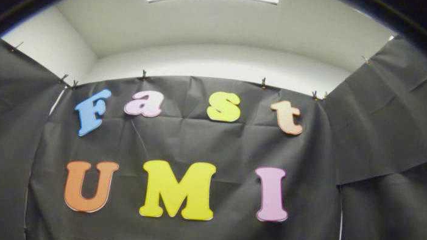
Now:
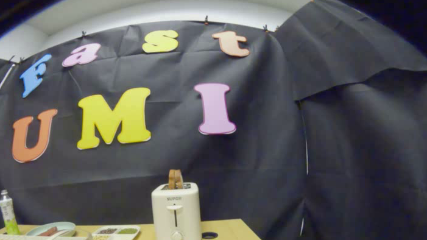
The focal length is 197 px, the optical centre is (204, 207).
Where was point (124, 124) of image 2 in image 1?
[189, 200]
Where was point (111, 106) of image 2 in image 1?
[177, 178]
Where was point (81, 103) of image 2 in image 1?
[146, 166]
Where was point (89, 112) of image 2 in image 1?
[154, 178]
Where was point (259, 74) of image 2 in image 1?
[309, 155]
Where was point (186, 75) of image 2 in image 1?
[247, 153]
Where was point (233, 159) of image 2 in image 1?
out of view
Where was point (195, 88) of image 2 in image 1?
[256, 171]
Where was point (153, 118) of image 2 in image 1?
[216, 198]
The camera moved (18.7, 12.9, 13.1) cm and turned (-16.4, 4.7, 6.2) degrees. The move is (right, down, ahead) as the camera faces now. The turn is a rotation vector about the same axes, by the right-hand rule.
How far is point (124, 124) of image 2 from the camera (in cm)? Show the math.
Match in image 1: (189, 200)
Lens distortion: too large to triangulate
Depth by eye ≈ 73.1 cm
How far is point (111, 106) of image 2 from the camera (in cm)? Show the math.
Match in image 1: (177, 178)
Lens distortion: too large to triangulate
Depth by eye ≈ 70.0 cm
